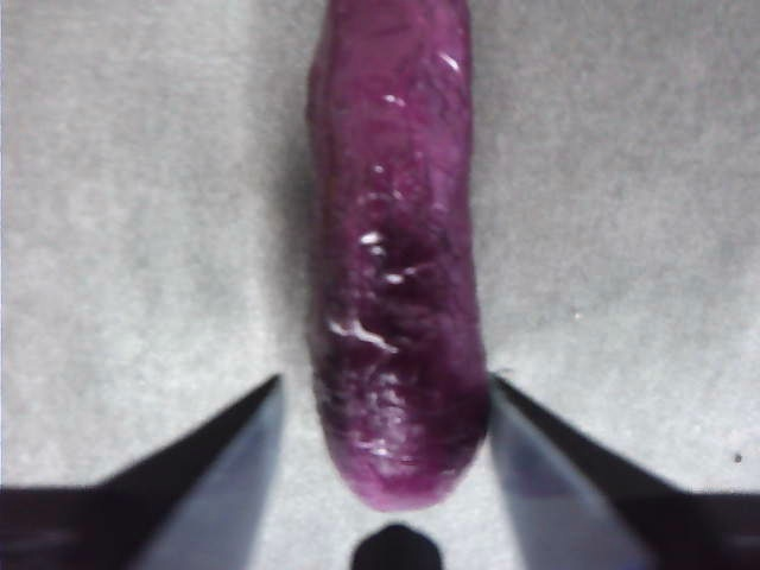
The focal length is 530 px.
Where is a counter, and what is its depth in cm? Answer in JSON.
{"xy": [132, 202], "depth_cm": 14.3}
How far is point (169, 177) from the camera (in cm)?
14.1
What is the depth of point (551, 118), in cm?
13.6
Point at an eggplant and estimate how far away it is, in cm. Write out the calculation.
Pixel: (394, 263)
Edge pixels: (313, 257), (471, 249)
Span in the image = sqrt((471 - 313)^2 + (257 - 249)^2) = 158 px
True span: about 3.4 cm
Distance = focal length * true span / span in the image = 530 * 3.4 / 158 = 11.4 cm
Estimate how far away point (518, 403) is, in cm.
11.5
